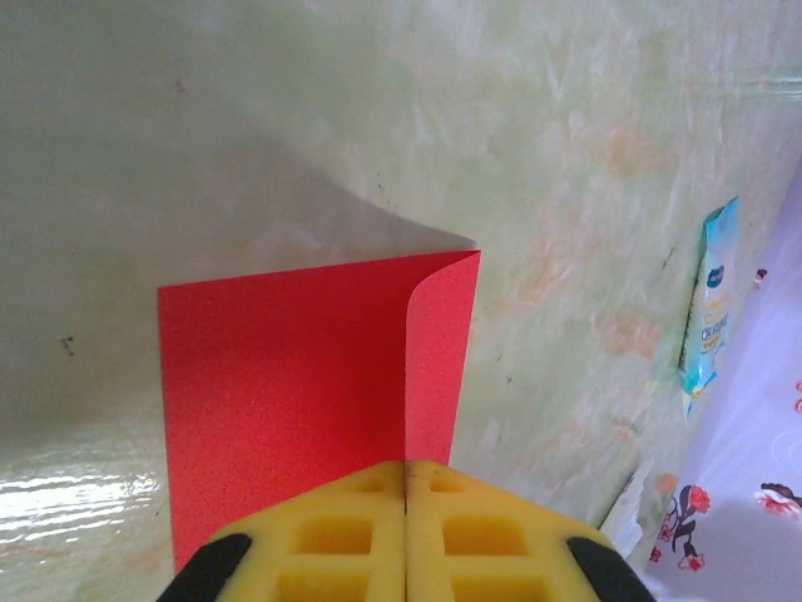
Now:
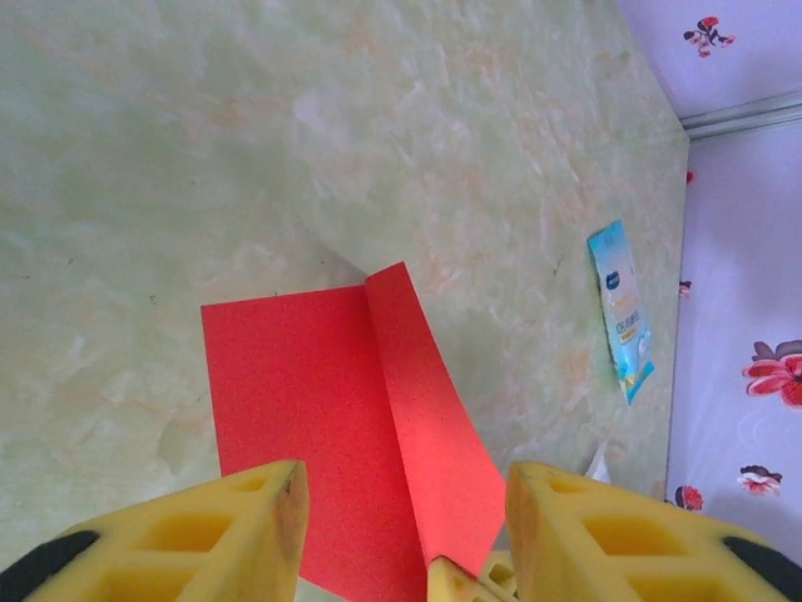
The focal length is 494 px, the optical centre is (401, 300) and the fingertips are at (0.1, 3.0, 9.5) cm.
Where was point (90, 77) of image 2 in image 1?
out of view
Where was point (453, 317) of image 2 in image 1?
[550, 330]
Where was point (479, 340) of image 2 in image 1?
[569, 357]
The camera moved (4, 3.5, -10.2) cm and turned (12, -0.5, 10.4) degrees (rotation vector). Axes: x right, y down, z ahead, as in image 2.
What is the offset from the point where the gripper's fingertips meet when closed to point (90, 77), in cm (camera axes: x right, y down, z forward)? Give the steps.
Match in image 1: out of view, so can't triangulate
Depth by eye ≈ 16.7 cm
Right of the camera ≈ -10.6 cm
Down from the camera ≈ -7.7 cm
Offset = (right, down, depth) - fingertips = (-10.6, -7.7, 16.7) - (0.1, 3.0, 9.5) = (-10.7, -10.7, 7.2) cm
Is that point where the fingertips would close? no
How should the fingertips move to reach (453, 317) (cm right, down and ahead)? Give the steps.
Match in image 1: (550, 330)
Lens distortion: small
Without the rotation = (550, 330) rotated by (-12, 0.5, -10.4) degrees = (572, 407)
Shift in x = 572 - 453 = 119 px
Pixels from centre = 572 - 401 = 171 px
Depth = (focal length * move right - pixels from centre * move ahead) / shift = (494 * 4 - 171 * (-10.2)) / 119 = (1976 - (-1744.2)) / 119 = 3720.2 / 119 = 31.3 cm
Right of the camera = (x - centre x) * depth / focal length = (453 - 401) * 31.3 / 494 = 3.3 cm
Down from the camera = (y - centre y) * depth / focal length = (317 - 300) * 31.3 / 494 = 1.1 cm
Offset = (right, down, depth) - fingertips = (3.3, 1.1, 31.3) - (0.1, 3.0, 9.5) = (3.2, -1.9, 21.8) cm
Is that point where the fingertips would close? no
